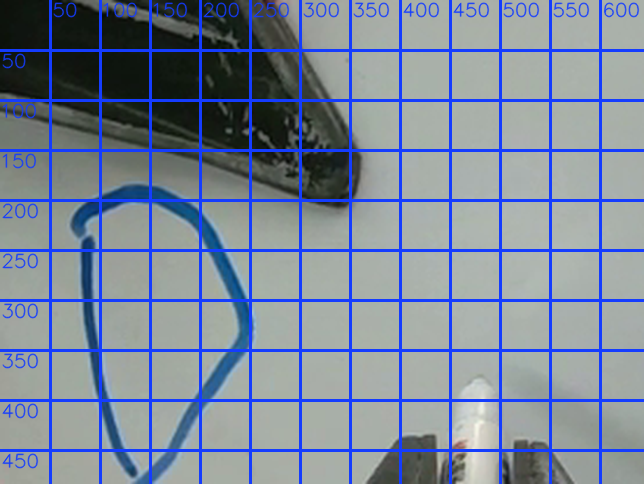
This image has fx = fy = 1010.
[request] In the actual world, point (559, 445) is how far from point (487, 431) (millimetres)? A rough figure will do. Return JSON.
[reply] {"answer_mm": 76}
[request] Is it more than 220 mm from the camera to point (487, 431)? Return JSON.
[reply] {"answer": false}
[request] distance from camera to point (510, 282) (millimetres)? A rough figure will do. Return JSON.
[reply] {"answer_mm": 195}
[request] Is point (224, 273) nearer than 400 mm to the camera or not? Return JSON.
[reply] {"answer": true}
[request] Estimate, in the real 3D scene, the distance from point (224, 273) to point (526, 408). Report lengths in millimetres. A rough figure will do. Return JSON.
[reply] {"answer_mm": 68}
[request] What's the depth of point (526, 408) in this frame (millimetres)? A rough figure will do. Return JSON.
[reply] {"answer_mm": 200}
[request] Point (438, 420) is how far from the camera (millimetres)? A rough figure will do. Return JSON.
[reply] {"answer_mm": 207}
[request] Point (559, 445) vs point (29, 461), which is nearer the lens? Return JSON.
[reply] {"answer": "point (559, 445)"}
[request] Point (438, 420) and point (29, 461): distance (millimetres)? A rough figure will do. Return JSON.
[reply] {"answer_mm": 97}
